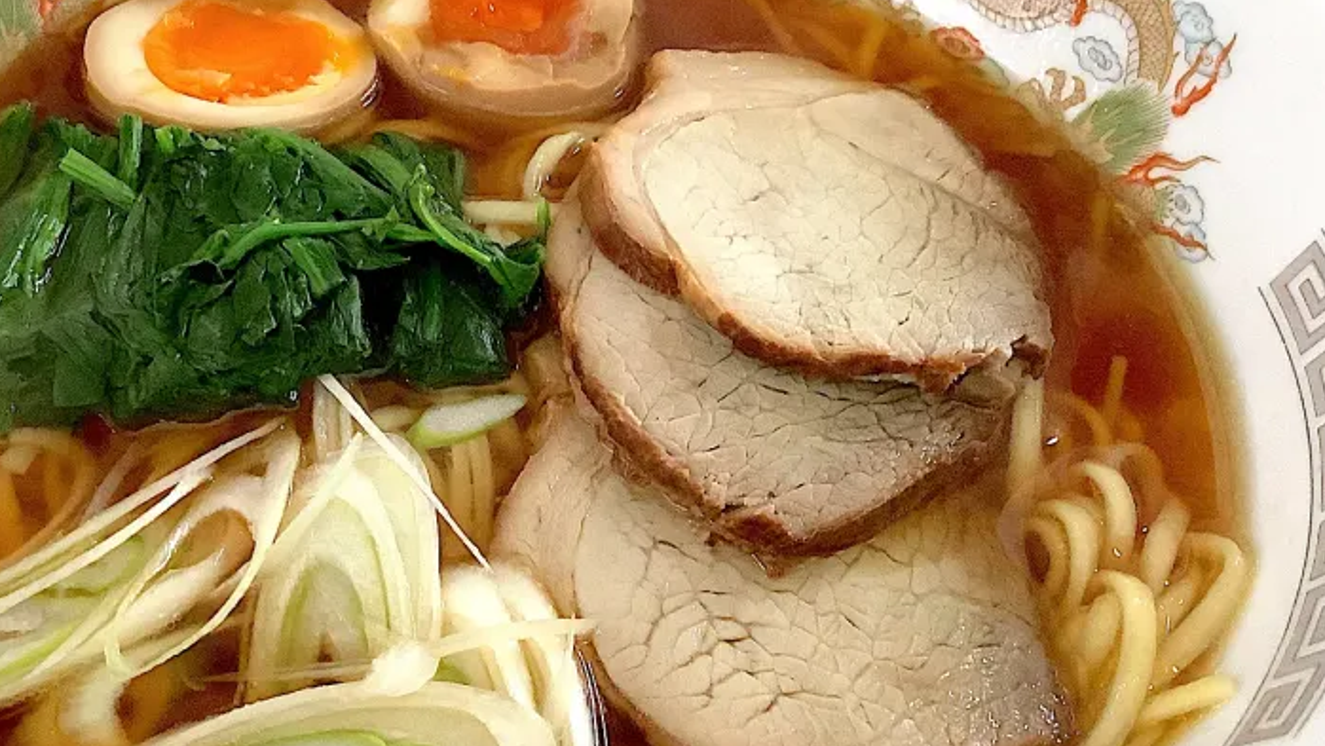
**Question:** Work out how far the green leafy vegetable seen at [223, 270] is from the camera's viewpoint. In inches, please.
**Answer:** 9.5 inches

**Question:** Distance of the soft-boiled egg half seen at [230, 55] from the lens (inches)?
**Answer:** 10.8 inches

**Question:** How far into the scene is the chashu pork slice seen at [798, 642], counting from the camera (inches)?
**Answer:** 9.2 inches

